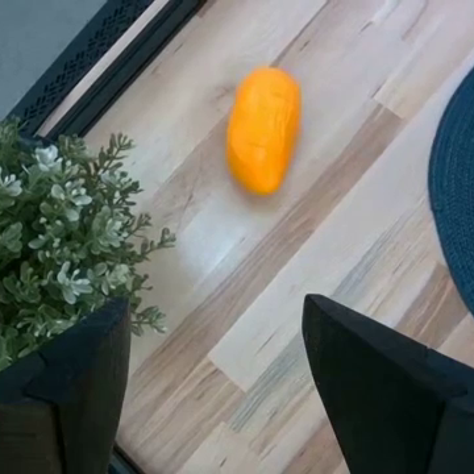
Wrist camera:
Measured side to side, is the orange pepper near 265,120 larger than 9 cm? (Y/N) -> N
Nearer to camera: the orange pepper near 265,120, or the bushy potted plant near 7,242? Reply in plain English. -> Should be the bushy potted plant.
The length of the orange pepper near 265,120 is what (centimeters)? Reply in plain English. -> Approximately 10.7 cm.
